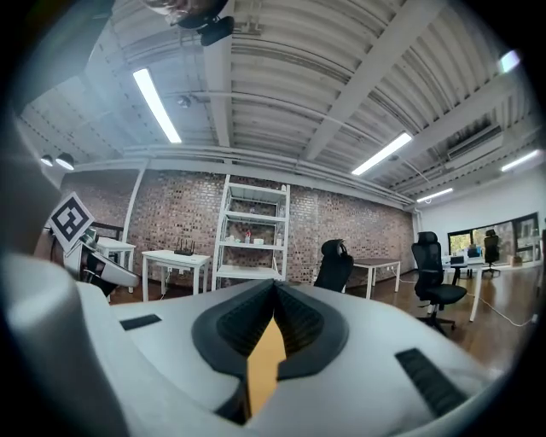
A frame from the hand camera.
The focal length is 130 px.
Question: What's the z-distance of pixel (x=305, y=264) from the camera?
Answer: About 247.5 cm

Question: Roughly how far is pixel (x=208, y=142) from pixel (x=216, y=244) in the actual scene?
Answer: About 221.4 cm

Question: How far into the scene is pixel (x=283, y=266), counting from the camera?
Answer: About 176.7 cm

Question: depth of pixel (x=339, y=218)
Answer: About 287.7 cm

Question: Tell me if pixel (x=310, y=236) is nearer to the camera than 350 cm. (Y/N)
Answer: Y

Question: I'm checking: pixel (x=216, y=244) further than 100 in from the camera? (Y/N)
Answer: N

